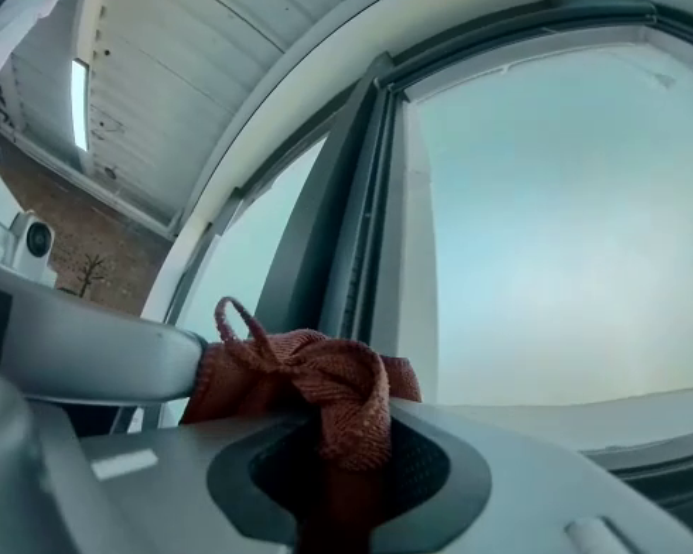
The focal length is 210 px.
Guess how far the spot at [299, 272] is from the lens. 21 cm
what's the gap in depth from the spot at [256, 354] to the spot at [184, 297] 138 cm
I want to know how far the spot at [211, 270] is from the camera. 131 cm
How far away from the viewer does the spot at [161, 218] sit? 279 cm
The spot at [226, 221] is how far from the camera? 181 cm
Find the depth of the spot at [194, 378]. 8 cm
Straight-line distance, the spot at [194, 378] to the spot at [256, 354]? 3 cm
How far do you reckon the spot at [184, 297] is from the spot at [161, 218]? 238 cm
